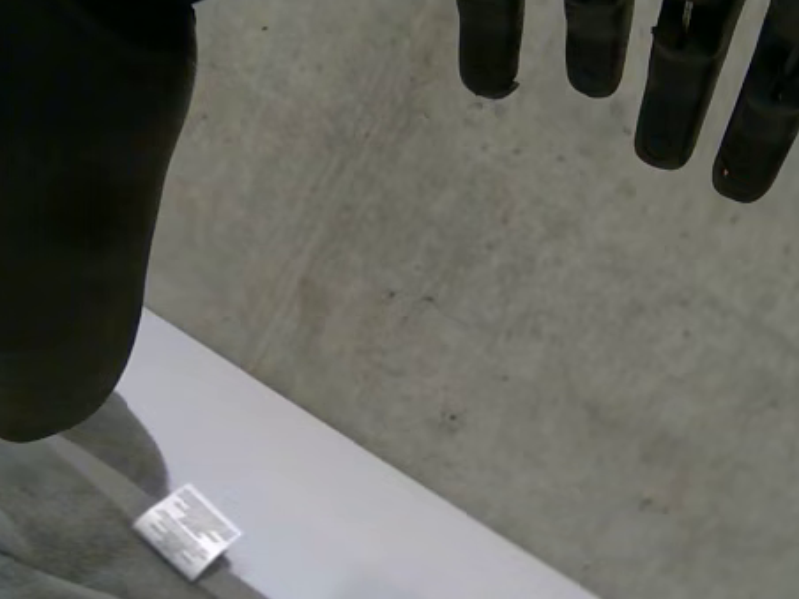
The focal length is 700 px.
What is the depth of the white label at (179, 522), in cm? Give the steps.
True size ≈ 4.4 cm
Edges: (159, 502), (214, 557)
Size in pixels = √((214 - 159)² + (557 - 502)²) = 78 px
Depth = focal length · true size / size in pixels = 700 · 4.4 / 78 = 39.5 cm
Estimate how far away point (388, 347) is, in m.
0.697
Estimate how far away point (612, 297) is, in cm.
63.8
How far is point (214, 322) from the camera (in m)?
0.740
